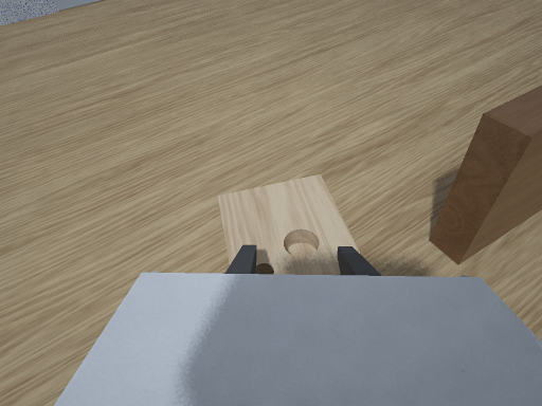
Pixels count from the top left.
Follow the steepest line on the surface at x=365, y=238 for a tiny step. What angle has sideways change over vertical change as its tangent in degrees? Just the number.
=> 90
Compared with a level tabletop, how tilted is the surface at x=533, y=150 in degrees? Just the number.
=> 90
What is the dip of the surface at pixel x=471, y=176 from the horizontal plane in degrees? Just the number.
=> 90
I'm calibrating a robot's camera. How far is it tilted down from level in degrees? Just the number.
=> 46
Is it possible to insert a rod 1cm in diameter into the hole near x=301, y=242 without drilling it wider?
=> Yep
